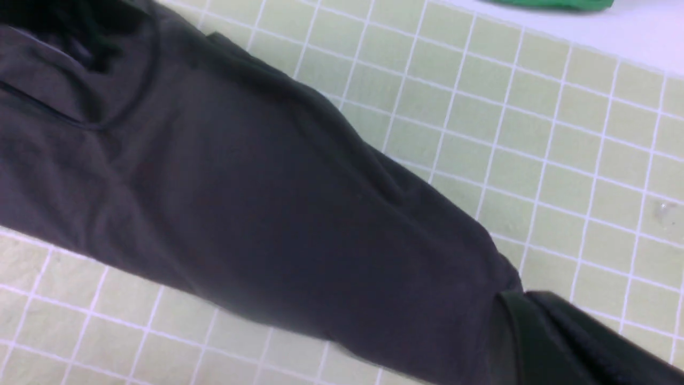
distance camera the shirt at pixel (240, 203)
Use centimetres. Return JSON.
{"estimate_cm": 41}

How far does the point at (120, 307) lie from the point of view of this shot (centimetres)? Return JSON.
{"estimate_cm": 40}

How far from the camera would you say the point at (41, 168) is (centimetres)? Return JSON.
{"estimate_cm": 41}

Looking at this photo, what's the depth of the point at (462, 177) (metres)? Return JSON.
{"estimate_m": 0.43}

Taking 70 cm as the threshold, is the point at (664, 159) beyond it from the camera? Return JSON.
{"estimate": false}

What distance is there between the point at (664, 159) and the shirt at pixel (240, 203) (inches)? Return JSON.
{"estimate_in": 15}

